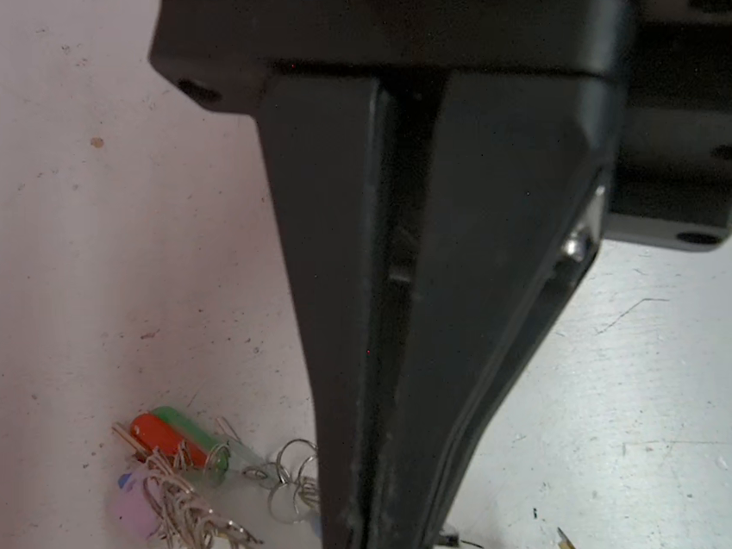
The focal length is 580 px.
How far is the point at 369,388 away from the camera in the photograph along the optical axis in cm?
8.7

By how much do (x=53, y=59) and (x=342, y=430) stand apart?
339mm

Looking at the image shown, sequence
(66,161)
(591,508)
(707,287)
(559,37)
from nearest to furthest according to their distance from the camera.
(559,37) < (591,508) < (707,287) < (66,161)

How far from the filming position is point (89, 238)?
0.993ft

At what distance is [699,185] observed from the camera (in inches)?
4.24

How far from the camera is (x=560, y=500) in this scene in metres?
0.248

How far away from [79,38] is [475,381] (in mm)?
351

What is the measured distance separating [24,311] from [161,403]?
8.9 centimetres

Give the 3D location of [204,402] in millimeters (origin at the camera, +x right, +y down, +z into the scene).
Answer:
(-77, 58, 271)

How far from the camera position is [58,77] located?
337mm

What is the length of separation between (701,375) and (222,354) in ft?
0.724

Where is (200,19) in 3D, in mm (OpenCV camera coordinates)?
(-25, -36, 90)

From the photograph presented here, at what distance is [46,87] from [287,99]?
0.313m

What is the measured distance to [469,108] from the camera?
0.074m

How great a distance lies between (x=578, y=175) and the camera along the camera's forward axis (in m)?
0.071

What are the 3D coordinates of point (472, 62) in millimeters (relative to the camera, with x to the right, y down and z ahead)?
(13, -24, 75)

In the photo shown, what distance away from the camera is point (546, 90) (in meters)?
0.071

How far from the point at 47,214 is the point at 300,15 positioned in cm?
27.7

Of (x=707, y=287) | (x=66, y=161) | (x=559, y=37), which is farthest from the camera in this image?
(x=66, y=161)

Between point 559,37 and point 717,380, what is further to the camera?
point 717,380

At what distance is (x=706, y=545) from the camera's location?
240 millimetres

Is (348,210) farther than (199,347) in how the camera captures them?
No

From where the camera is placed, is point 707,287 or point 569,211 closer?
point 569,211
